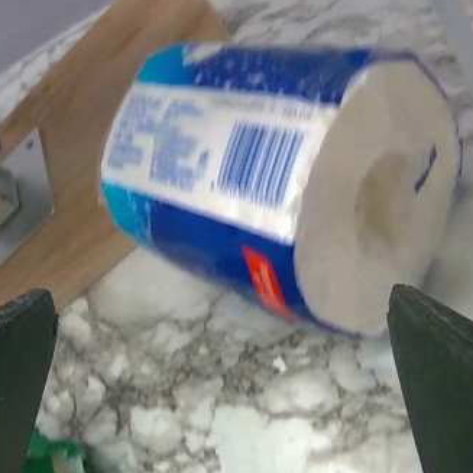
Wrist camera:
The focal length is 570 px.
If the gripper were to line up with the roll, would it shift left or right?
Right.
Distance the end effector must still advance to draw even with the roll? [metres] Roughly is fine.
0.04 m.
